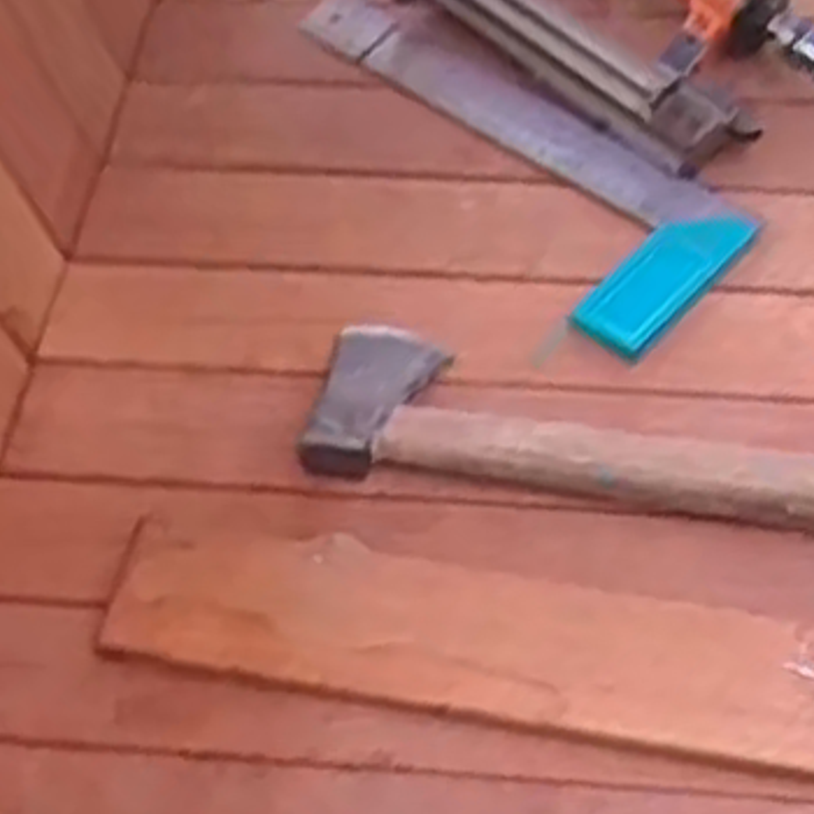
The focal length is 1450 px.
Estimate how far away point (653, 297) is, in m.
0.70
